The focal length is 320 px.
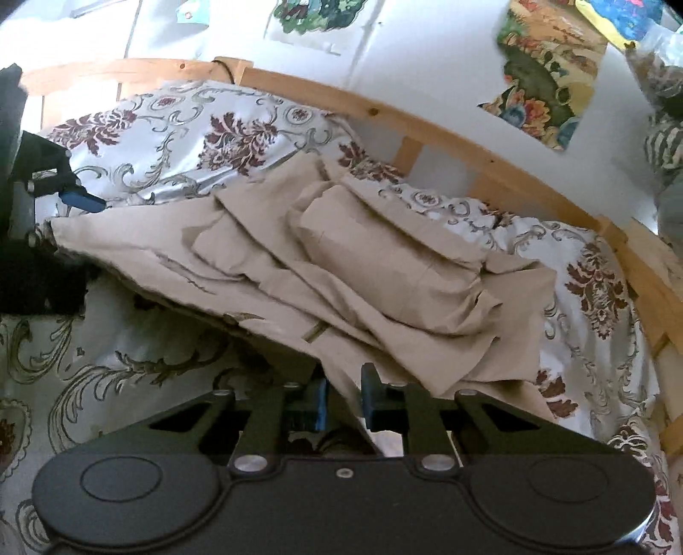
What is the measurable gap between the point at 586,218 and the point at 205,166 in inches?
32.15

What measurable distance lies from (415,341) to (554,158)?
63.5 cm

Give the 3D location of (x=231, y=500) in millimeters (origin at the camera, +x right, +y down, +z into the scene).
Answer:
(-20, 35, 44)

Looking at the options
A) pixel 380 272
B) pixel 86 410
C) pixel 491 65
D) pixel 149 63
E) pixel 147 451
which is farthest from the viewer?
pixel 491 65

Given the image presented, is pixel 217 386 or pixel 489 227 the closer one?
pixel 217 386

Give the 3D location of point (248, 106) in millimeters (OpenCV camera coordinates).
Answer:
(-205, -391, 561)

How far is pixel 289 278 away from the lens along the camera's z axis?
1.216 feet

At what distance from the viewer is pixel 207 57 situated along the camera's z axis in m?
0.736

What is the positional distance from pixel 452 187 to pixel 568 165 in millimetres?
318

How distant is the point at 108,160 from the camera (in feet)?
1.149

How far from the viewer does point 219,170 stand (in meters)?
0.475

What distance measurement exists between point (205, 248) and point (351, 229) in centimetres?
18.9

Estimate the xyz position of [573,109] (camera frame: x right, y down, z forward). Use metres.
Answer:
(0.545, -0.444, 0.524)

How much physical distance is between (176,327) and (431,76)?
2.453ft

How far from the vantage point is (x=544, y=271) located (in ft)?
1.420

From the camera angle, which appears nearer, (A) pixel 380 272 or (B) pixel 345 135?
(A) pixel 380 272

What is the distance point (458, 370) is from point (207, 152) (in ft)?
1.700

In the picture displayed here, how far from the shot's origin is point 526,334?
1.189 feet

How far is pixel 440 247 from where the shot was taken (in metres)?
0.425

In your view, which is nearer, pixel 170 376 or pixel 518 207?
pixel 170 376

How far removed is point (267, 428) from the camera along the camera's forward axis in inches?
2.76

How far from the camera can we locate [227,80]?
670 mm

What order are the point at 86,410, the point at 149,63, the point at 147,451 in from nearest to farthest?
1. the point at 147,451
2. the point at 86,410
3. the point at 149,63
